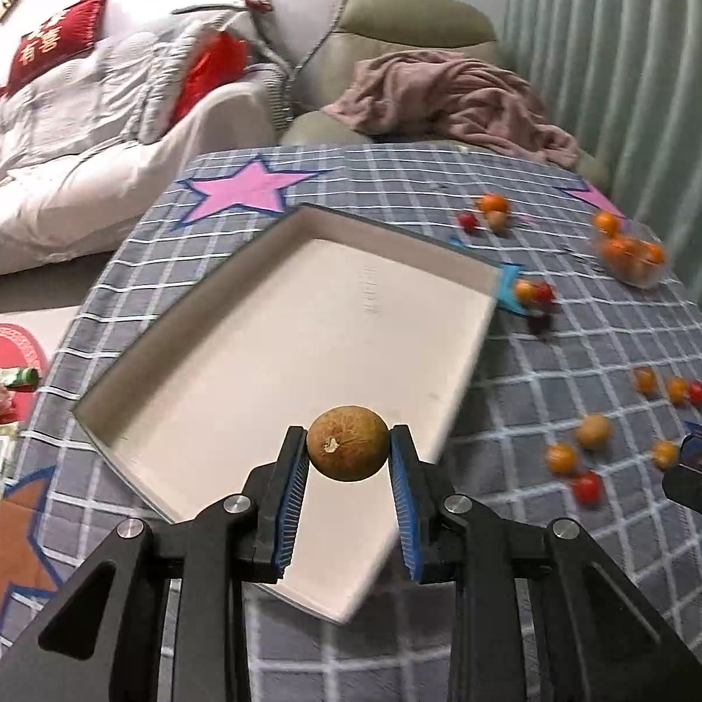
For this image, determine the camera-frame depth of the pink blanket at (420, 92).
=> 77.5 centimeters.
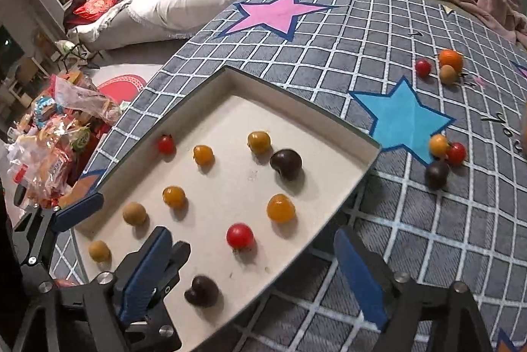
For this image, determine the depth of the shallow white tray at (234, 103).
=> 28.0 centimeters.
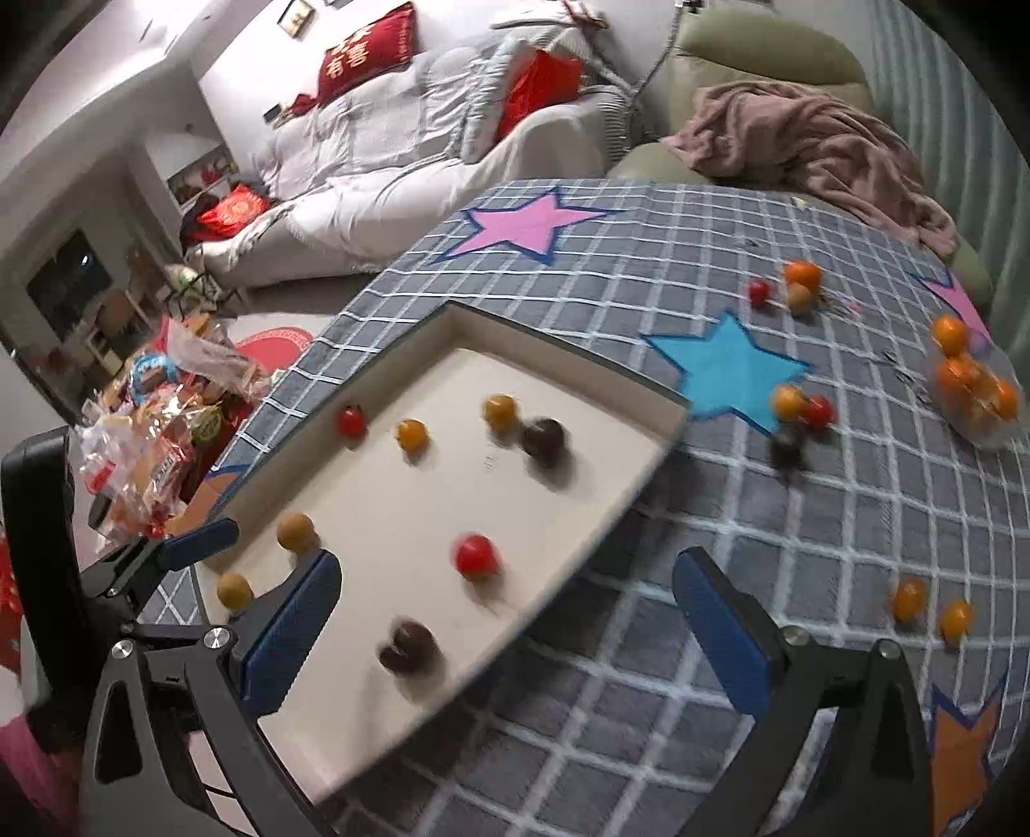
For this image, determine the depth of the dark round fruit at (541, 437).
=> 21.4 centimeters.
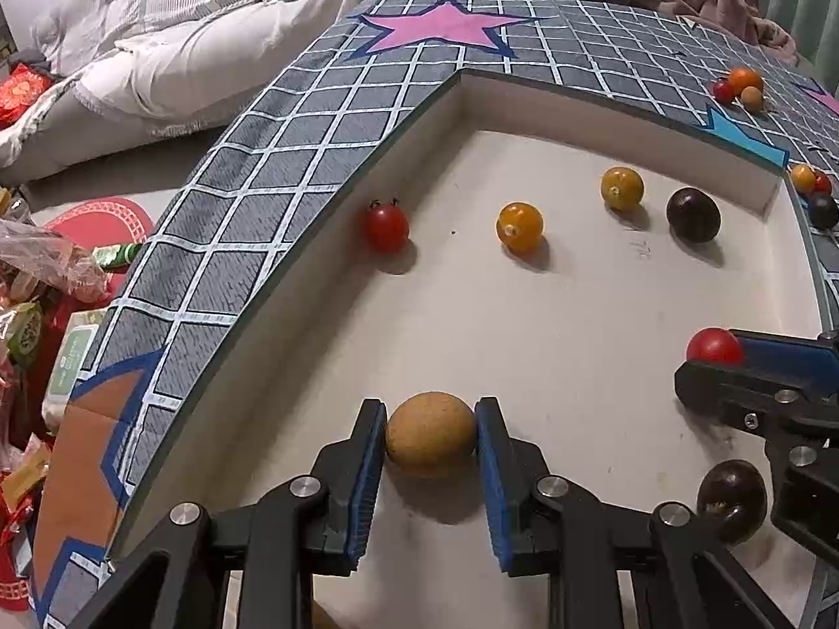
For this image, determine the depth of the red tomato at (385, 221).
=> 16.4 centimeters.
